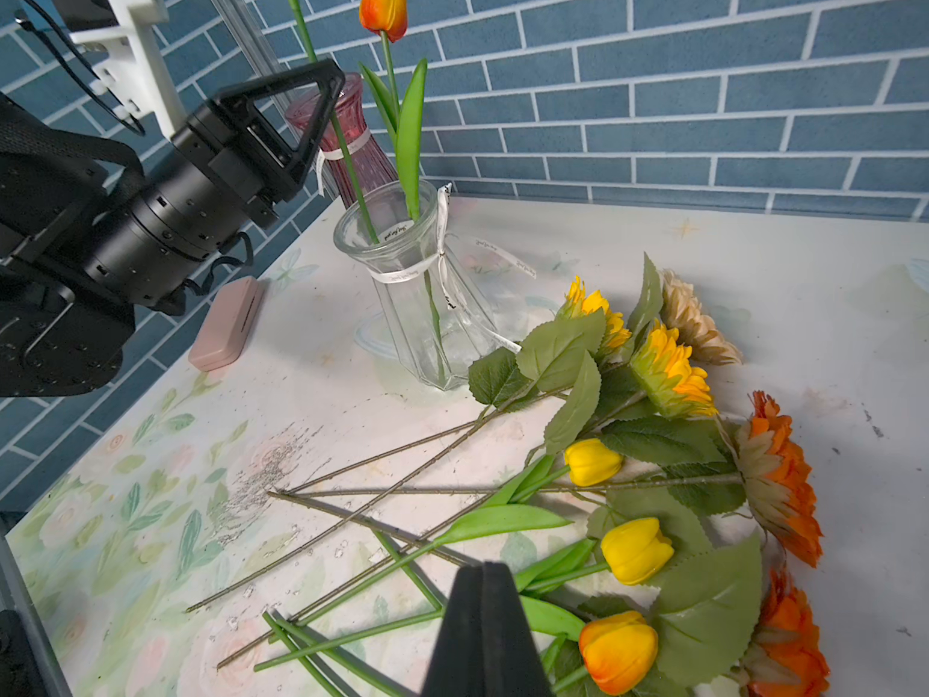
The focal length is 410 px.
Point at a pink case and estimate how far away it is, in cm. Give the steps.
Location: (221, 342)
Edges: (206, 371), (250, 277)
Apparent size = sqrt((250 - 206)^2 + (371 - 277)^2) = 104 px
True size: about 15.7 cm
Distance from the camera = focal length * true size / apparent size = 410 * 15.7 / 104 = 61.9 cm
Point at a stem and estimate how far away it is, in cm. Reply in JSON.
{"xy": [293, 655], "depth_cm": 32.5}
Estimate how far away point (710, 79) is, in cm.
41.3
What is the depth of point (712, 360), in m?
0.349
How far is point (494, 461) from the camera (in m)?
0.380
